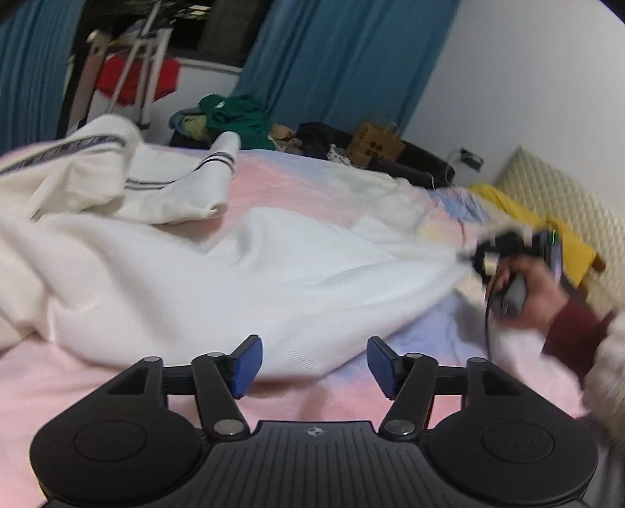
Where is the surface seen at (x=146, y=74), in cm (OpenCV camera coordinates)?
(-74.1, -84.8, 87.9)

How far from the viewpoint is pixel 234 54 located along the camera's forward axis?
4.644 feet

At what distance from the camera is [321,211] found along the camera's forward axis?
57.2 cm

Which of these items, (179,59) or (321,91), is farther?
(321,91)

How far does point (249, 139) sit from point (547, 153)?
1730 millimetres

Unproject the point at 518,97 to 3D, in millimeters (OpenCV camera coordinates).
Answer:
(1334, -1133, 1309)

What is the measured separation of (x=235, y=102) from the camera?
1.29m

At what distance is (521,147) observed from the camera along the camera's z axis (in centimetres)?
138.6

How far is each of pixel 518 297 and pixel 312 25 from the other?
72.59 inches

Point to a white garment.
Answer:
(242, 274)

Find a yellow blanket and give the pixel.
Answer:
[578, 258]

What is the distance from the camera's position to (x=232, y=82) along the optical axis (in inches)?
57.23

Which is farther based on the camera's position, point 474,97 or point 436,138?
point 436,138

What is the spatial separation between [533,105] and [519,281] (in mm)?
1821

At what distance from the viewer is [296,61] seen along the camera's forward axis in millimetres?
1436

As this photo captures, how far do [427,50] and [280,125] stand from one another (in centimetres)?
139.7

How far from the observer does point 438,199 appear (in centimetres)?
105.1

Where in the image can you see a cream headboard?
[566, 195]

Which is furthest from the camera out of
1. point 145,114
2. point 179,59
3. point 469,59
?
point 469,59

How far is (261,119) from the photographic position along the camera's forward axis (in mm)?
1372

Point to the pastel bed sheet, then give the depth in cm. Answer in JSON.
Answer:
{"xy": [297, 184], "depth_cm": 63.0}
